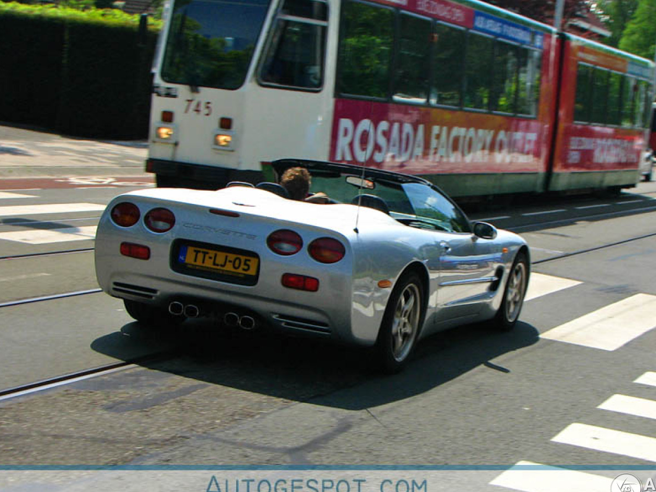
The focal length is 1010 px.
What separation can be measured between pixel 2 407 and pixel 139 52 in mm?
22118

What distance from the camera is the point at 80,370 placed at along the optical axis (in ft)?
17.7

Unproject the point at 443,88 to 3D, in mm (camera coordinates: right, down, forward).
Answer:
(1759, -2400, 15384)

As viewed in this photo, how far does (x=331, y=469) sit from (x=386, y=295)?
160 cm

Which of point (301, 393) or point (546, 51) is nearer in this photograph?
point (301, 393)

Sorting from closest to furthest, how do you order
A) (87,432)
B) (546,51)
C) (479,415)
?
(87,432) → (479,415) → (546,51)

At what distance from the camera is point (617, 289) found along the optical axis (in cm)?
1067

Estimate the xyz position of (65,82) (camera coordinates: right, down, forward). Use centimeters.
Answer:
(-657, -409, 2534)

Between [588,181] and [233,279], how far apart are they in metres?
19.0

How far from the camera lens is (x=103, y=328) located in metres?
6.55

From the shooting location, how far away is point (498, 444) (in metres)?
4.77

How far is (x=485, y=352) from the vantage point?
23.0 feet

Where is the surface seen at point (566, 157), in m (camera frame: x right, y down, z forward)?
(5.00, -1.86, 21.15)

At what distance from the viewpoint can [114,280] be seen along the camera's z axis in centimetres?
593

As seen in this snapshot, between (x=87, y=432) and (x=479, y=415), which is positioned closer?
(x=87, y=432)

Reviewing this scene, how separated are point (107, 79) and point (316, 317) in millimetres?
21215

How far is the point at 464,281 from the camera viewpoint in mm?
6726

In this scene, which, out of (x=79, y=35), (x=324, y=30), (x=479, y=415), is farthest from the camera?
(x=79, y=35)

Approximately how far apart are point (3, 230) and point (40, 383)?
594 cm

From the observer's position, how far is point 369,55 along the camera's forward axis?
43.8ft

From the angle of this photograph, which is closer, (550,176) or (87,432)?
(87,432)

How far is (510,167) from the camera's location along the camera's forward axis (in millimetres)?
18262

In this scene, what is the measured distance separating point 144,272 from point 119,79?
2076cm
